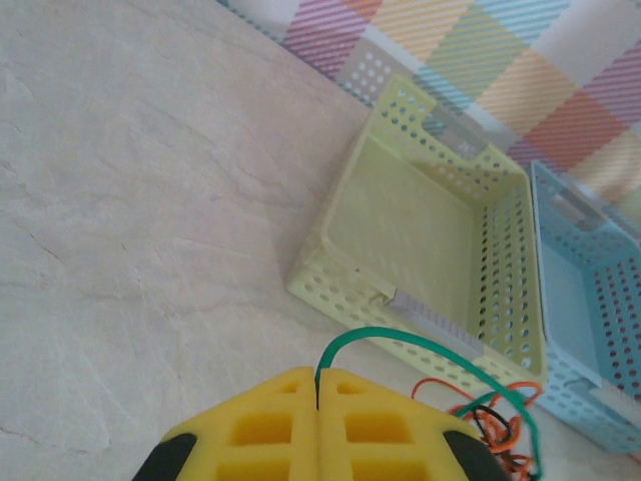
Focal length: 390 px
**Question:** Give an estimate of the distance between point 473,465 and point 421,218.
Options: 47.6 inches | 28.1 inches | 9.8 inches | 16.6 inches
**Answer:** 16.6 inches

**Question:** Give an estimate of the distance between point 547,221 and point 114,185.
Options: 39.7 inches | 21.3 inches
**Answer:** 21.3 inches

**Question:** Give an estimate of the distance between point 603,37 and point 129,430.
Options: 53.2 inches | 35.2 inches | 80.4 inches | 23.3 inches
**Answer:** 23.3 inches

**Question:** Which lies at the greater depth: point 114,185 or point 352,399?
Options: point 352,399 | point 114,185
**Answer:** point 114,185

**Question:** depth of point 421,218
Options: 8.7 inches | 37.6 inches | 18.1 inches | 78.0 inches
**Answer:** 18.1 inches

